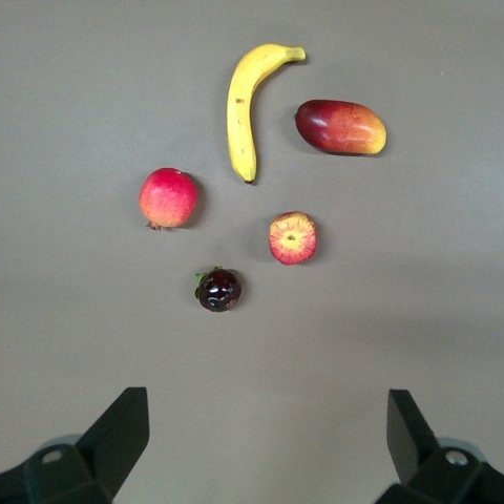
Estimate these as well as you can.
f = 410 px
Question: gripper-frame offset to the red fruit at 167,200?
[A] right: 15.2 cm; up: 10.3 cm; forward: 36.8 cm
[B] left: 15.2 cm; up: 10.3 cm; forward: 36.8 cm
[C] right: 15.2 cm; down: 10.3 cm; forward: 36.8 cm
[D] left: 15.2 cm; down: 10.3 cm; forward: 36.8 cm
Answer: [B]

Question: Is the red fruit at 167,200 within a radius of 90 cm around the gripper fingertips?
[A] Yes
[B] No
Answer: [A]

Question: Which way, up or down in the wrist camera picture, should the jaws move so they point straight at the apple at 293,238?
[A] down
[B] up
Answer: [B]

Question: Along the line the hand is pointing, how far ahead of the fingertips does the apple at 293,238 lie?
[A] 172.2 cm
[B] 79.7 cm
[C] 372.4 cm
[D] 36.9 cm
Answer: [D]

